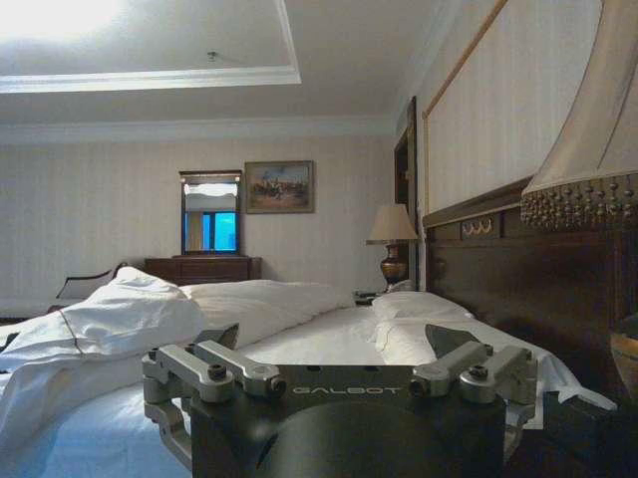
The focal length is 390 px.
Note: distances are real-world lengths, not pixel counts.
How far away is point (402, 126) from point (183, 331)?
3434 mm

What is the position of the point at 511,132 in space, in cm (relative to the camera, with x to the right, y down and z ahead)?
(76.7, -42.4, 150.8)

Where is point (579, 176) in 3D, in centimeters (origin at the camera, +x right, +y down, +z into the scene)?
(30.5, -7.5, 44.5)

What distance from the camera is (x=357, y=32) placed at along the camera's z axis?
2.81 meters

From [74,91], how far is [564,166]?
4.36m

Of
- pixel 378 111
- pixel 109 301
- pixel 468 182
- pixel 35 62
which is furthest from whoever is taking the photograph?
pixel 378 111

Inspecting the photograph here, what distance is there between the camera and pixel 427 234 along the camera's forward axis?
8.772 ft

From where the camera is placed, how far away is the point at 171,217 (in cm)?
461.4

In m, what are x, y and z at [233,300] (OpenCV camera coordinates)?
(-0.345, 0.251, 1.674)

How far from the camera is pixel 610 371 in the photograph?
0.90 meters

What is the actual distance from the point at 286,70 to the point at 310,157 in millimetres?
1184

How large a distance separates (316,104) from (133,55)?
1780 millimetres

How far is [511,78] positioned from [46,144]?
203.66 inches

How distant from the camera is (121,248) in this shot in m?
4.63

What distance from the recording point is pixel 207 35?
2.99 meters

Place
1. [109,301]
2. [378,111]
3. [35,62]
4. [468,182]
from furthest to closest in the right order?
[378,111] > [35,62] > [468,182] > [109,301]

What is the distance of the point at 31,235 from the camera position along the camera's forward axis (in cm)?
468.6

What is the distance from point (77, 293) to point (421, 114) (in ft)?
13.89

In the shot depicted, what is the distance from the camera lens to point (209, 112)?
4.33 metres

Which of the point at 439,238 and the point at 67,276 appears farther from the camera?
the point at 67,276

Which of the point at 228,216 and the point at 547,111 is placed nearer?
the point at 547,111

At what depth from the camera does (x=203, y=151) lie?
15.153 feet
